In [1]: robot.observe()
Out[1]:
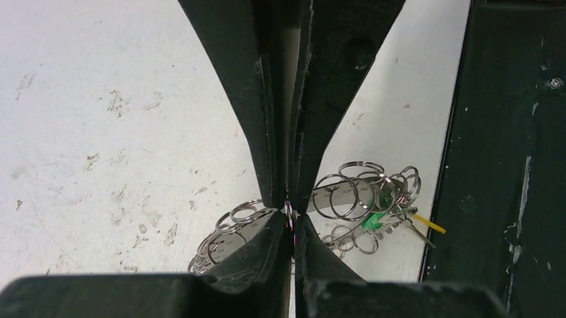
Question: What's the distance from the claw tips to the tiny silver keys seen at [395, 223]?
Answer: 15.0 cm

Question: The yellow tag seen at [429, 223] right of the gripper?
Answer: Yes

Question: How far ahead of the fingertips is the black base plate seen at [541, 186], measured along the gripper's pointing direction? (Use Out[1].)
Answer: 8.2 cm

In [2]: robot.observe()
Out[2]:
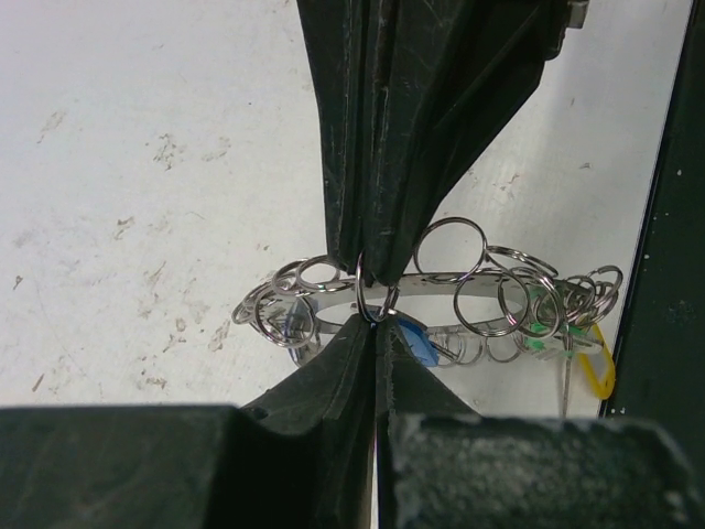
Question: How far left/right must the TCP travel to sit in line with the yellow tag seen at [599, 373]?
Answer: Right: 11.3 cm

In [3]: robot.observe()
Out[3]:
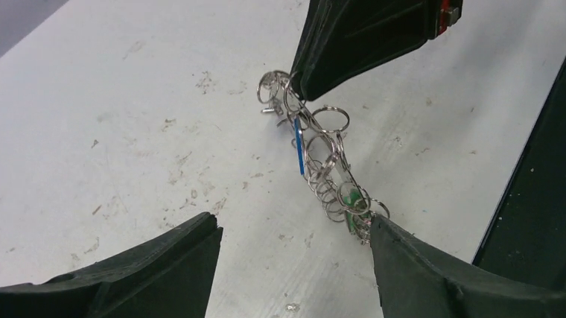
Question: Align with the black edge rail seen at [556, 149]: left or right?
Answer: Right

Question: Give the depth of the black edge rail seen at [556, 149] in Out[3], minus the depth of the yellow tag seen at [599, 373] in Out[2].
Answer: 4.6 cm

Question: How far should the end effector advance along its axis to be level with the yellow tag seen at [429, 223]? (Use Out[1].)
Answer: 6.3 cm

